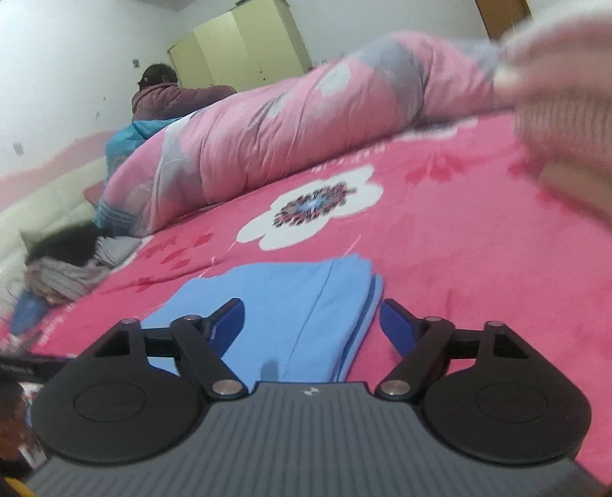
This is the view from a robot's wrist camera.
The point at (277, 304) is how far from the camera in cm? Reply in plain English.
The z-distance from the camera to the point at (277, 304) is 22.6 cm.
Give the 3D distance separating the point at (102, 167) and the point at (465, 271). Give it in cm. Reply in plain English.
The distance from the point at (102, 167) to the point at (465, 271) is 178.2 cm.
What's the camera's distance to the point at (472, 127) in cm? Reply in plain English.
Relative to the camera, the point at (472, 127) sits at a depth of 54.7 cm.
